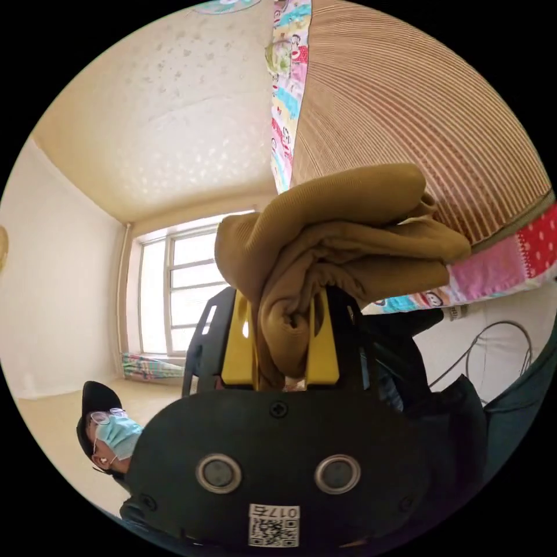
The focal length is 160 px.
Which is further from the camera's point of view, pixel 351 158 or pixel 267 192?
pixel 267 192

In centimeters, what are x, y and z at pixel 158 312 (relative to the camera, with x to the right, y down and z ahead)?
(-173.8, 42.5, 203.3)

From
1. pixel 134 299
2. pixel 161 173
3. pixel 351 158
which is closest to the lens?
pixel 351 158

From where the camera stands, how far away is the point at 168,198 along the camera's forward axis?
1.795 m

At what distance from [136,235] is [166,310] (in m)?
1.341

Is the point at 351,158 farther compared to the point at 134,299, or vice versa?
the point at 134,299

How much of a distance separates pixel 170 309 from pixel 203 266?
79.3 cm

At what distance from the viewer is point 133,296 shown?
1939mm

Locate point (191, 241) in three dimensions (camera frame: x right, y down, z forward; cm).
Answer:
(-127.1, -64.7, 223.1)

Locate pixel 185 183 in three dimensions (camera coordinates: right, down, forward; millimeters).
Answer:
(-1139, -1263, 1642)

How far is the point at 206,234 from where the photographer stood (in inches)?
87.98

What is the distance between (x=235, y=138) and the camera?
1216 millimetres

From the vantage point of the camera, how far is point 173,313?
80.35 inches

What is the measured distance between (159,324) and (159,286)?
0.575 metres

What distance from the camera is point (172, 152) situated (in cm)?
116.1

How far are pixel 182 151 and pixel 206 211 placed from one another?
36.18 inches

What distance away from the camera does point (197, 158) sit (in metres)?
1.342

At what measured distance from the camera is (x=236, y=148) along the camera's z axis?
1333 millimetres

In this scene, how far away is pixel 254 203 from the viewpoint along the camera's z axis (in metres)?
2.023

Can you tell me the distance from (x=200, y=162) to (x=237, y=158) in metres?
0.415

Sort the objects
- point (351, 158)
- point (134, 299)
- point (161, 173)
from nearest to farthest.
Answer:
point (351, 158) < point (161, 173) < point (134, 299)

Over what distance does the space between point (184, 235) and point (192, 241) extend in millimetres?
163

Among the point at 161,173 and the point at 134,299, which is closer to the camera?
the point at 161,173
